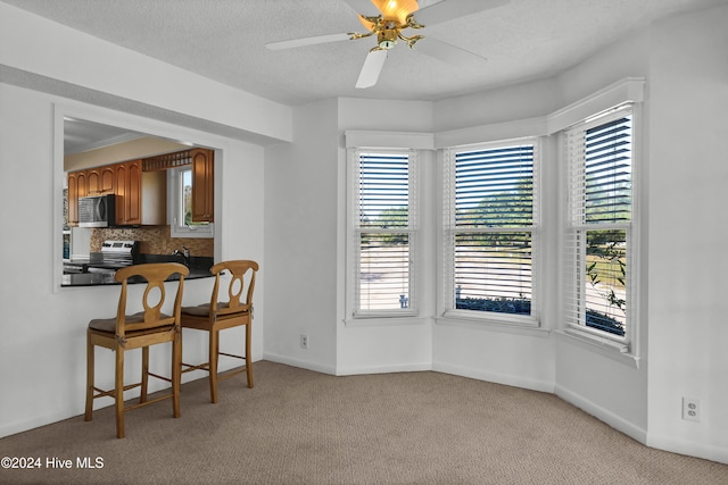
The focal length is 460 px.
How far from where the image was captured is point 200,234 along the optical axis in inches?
205

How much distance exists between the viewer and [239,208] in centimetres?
437

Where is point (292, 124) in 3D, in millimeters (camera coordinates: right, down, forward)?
(-689, -1146, 4410)

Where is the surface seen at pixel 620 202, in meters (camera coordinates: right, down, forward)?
(1.67, -0.26, 2.97)

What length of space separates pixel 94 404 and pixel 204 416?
2.69 feet

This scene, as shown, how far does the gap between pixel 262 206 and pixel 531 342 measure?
2821 millimetres

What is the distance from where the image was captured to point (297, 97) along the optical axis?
4.11m

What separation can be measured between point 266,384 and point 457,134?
272 centimetres

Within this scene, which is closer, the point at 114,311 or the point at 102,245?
the point at 114,311

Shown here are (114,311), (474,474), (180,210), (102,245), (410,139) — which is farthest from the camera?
(102,245)

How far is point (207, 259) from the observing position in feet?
16.6

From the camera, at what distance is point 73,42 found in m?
2.79

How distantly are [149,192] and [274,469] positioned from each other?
13.6 feet

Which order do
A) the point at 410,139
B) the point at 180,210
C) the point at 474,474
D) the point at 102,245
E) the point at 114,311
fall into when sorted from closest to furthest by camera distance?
1. the point at 474,474
2. the point at 114,311
3. the point at 410,139
4. the point at 180,210
5. the point at 102,245

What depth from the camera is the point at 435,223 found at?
4.23 meters

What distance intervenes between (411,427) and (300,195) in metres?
2.34

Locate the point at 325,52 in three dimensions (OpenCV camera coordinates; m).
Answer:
(-0.27, -1.32, 3.17)

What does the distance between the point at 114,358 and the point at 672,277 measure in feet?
12.4

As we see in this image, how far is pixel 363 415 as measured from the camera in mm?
3193

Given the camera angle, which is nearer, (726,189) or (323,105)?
(726,189)

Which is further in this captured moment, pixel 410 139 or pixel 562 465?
pixel 410 139

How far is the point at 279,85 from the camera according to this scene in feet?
12.5

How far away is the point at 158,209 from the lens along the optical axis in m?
5.58
